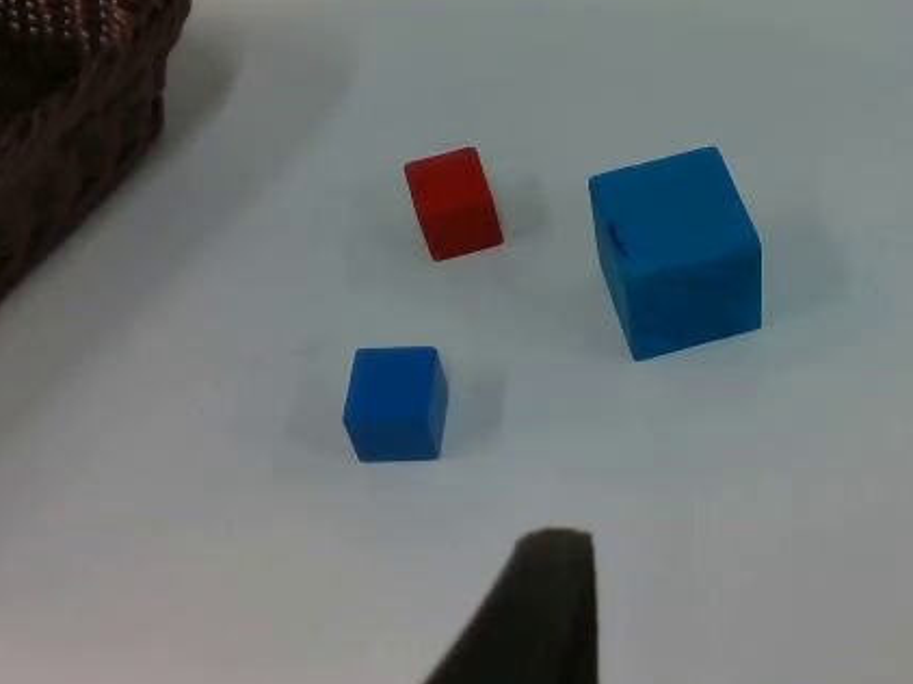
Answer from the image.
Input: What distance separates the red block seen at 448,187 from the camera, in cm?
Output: Along the camera's viewing axis, the red block seen at 448,187 is 49.7 cm out.
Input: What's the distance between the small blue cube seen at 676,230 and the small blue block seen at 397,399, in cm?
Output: From the small blue cube seen at 676,230 to the small blue block seen at 397,399 it is 10.9 cm.
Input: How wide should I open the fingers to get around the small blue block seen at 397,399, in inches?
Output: The real width of the small blue block seen at 397,399 is roughly 1.3 in.
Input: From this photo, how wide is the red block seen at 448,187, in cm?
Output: Measured across, the red block seen at 448,187 comes to 2.7 cm.
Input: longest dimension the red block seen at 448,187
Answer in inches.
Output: Lengthwise, the red block seen at 448,187 comes in at around 1.5 in.
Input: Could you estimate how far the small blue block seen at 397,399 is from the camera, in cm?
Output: The distance between the lens and the small blue block seen at 397,399 is 43.6 cm.
